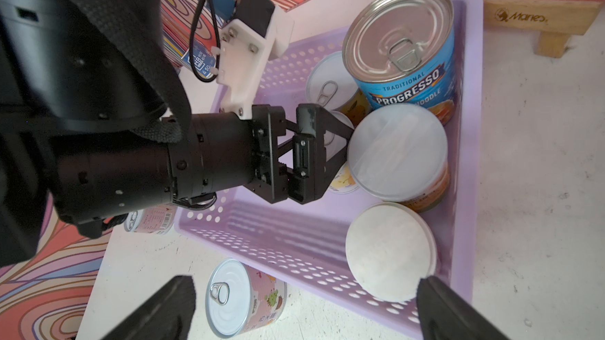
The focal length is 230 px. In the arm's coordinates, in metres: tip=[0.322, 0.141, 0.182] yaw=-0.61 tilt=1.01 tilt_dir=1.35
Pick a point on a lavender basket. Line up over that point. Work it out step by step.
Lavender basket: at (276, 238)
Where the gripper would land: (378, 283)
Offset right in the picture ~ -0.162 m
Offset up in the picture ~ 0.048 m
Picture right, in the arm's axes = (cos(yaw), sin(yaw)) = (cos(-0.61), sin(-0.61)) = (0.820, -0.573)
Picture up, in the arm's axes = (-sin(yaw), cos(yaw)) = (0.573, 0.820)
Move = offset right * picture right + offset up * picture up = -0.162 * (0.820, -0.573) + 0.048 * (0.573, 0.820) = (-0.105, 0.132) m
Target = tip + move = (0.322, 0.141) + (-0.105, 0.132) = (0.217, 0.273) m
Distance to move = sqrt((-0.105)**2 + 0.132**2) = 0.169 m
Lined up already (within 0.02 m)? 0.169 >= 0.02, so no
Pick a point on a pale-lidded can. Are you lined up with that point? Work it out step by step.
Pale-lidded can: at (391, 248)
Where the gripper would land: (378, 283)
Offset right in the picture ~ 0.013 m
Offset up in the picture ~ 0.022 m
Picture right, in the arm's axes = (cos(yaw), sin(yaw)) = (cos(-0.61), sin(-0.61)) = (0.820, -0.573)
Picture up, in the arm's axes = (-sin(yaw), cos(yaw)) = (0.573, 0.820)
Move = offset right * picture right + offset up * picture up = 0.013 * (0.820, -0.573) + 0.022 * (0.573, 0.820) = (0.023, 0.011) m
Target = tip + move = (0.322, 0.141) + (0.023, 0.011) = (0.345, 0.152) m
Distance to move = sqrt(0.023**2 + 0.011**2) = 0.025 m
Lined up (within 0.02 m)? 0.025 >= 0.02, so no
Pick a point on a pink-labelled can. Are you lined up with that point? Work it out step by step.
Pink-labelled can: at (240, 299)
Where the gripper would land: (378, 283)
Offset right in the picture ~ -0.159 m
Offset up in the picture ~ -0.019 m
Picture right, in the arm's axes = (cos(yaw), sin(yaw)) = (cos(-0.61), sin(-0.61)) = (0.820, -0.573)
Picture up, in the arm's axes = (-sin(yaw), cos(yaw)) = (0.573, 0.820)
Move = offset right * picture right + offset up * picture up = -0.159 * (0.820, -0.573) + (-0.019) * (0.573, 0.820) = (-0.141, 0.076) m
Target = tip + move = (0.322, 0.141) + (-0.141, 0.076) = (0.181, 0.217) m
Distance to move = sqrt((-0.141)**2 + 0.076**2) = 0.160 m
Lined up (within 0.02 m)? 0.160 >= 0.02, so no
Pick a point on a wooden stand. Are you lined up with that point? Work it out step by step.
Wooden stand: at (540, 21)
Where the gripper would land: (378, 283)
Offset right in the picture ~ 0.152 m
Offset up in the picture ~ 0.184 m
Picture right, in the arm's axes = (cos(yaw), sin(yaw)) = (cos(-0.61), sin(-0.61)) = (0.820, -0.573)
Picture up, in the arm's axes = (-sin(yaw), cos(yaw)) = (0.573, 0.820)
Move = offset right * picture right + offset up * picture up = 0.152 * (0.820, -0.573) + 0.184 * (0.573, 0.820) = (0.230, 0.064) m
Target = tip + move = (0.322, 0.141) + (0.230, 0.064) = (0.552, 0.205) m
Distance to move = sqrt(0.230**2 + 0.064**2) = 0.239 m
Lined up (within 0.02 m)? 0.239 >= 0.02, so no
